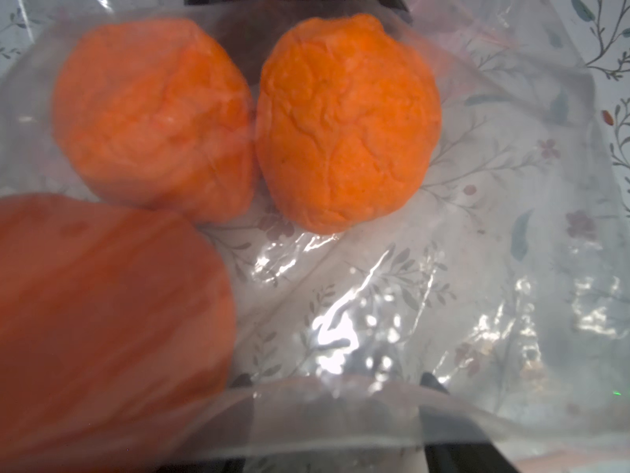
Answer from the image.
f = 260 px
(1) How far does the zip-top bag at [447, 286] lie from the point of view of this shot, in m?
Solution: 0.123
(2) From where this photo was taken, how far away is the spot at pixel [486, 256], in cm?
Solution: 12.8
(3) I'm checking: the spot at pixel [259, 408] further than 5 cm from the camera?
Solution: yes
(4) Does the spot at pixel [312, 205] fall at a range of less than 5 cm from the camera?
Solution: no
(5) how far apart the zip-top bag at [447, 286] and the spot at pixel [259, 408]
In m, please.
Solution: 0.096
